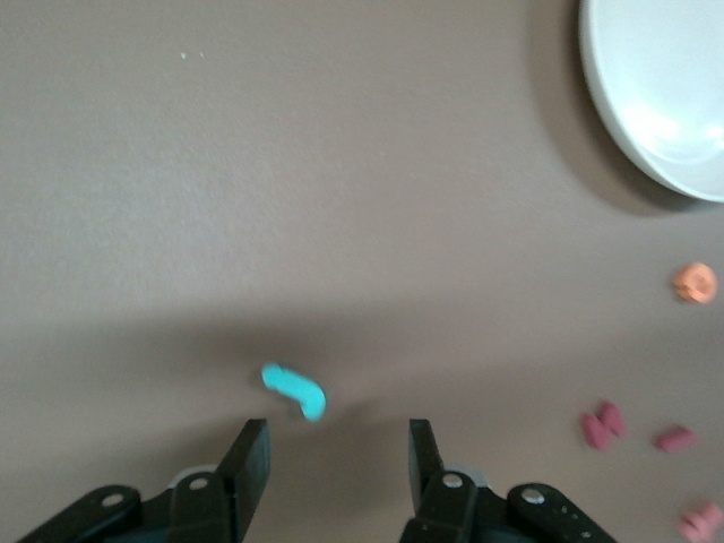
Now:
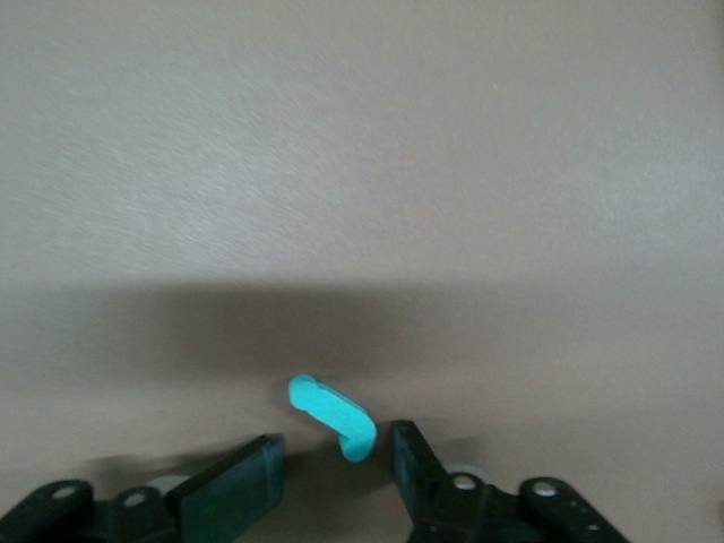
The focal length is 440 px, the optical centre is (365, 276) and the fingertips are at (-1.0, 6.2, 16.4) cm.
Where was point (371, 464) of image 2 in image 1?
[325, 421]
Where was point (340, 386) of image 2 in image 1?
[297, 368]
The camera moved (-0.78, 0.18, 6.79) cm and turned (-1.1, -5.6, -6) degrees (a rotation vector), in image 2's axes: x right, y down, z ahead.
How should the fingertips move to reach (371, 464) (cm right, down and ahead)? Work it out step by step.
Same point in image 1: (325, 421)
Lens distortion: small
With the camera's turn undone = (325, 421) rotated by (1.1, 5.6, 6) degrees = (354, 408)
Parallax in y = 408 - 464 = -56 px
Pixels from centre = 408 - 276 = 132 px
Depth = (focal length * move down - pixels from centre * move ahead) / parallax = (440 * 0.18 - 132 * 6.79) / (-56) = (79.2 - 896.28) / (-56) = -817.08 / (-56) = 14.6 cm
Right of the camera = (x - centre x) * depth / focal length = (371 - 365) * 14.6 / 440 = 0.2 cm
Down from the camera = (y - centre y) * depth / focal length = (464 - 276) * 14.6 / 440 = 6.2 cm
Offset = (right, down, depth) - fingertips = (0.2, 6.2, 14.6) - (-1.0, 6.2, 16.4) = (1.2, 0.0, -1.8) cm
If I closed now, would that point be between the fingertips? yes
